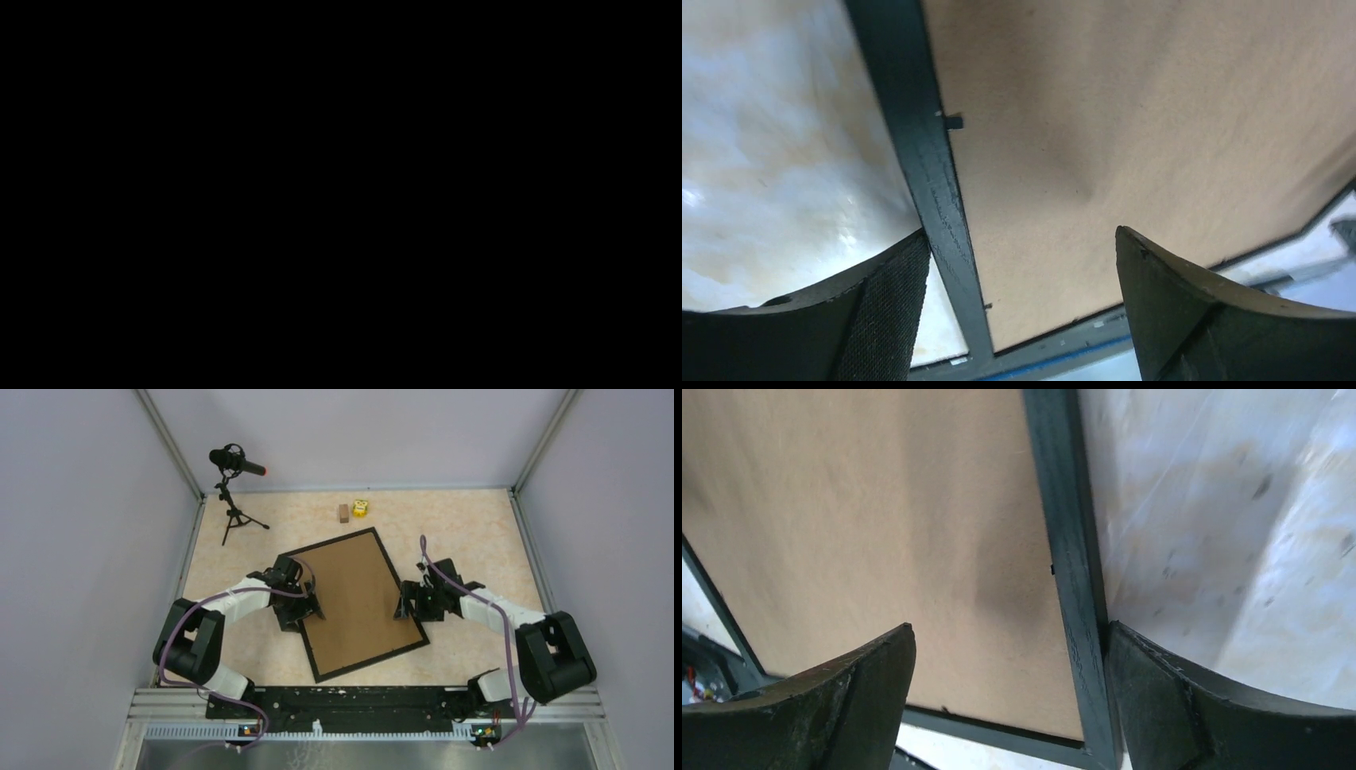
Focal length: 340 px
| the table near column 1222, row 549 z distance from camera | 12 cm |
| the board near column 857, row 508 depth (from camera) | 19 cm |
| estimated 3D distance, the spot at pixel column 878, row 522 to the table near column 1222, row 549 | 16 cm |
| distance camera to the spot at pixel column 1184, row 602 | 13 cm |
